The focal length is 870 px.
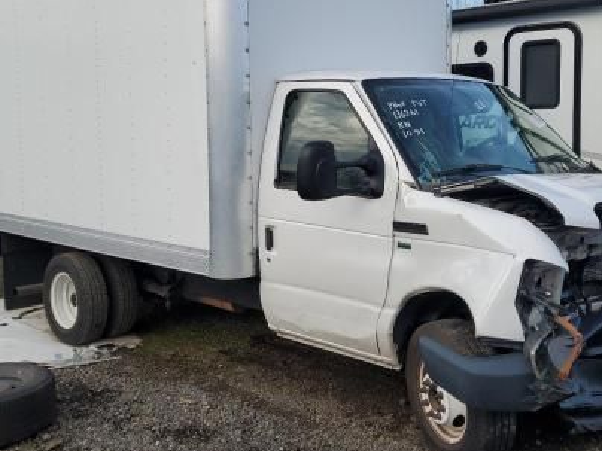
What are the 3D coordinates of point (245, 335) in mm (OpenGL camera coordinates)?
(-477, -946, -7537)

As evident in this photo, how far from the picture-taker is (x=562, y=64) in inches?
333

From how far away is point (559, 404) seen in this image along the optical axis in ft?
15.1

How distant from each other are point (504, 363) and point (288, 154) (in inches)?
81.5

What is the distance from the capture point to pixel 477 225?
14.3 feet

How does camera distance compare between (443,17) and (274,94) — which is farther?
(443,17)

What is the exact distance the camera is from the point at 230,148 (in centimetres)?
556

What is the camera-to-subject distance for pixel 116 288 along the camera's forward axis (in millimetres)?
7131

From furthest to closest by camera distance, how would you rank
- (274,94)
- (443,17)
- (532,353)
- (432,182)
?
(443,17), (274,94), (432,182), (532,353)

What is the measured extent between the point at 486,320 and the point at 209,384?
8.65 feet

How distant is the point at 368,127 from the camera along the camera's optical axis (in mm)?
5067

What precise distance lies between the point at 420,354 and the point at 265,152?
179 centimetres

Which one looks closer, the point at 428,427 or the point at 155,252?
the point at 428,427

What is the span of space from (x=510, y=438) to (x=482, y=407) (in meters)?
0.48

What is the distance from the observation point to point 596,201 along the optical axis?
429 centimetres

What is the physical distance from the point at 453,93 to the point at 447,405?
200 centimetres

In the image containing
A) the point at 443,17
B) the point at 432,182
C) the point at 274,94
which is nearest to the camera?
the point at 432,182

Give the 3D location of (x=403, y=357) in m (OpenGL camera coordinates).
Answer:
(0.60, -0.77, -5.07)

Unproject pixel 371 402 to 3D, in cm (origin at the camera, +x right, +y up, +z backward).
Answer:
(47, -116, -574)

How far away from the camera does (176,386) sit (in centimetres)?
620

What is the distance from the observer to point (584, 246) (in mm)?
4381

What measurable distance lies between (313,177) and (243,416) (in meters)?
1.72

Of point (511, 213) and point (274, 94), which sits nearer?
point (511, 213)
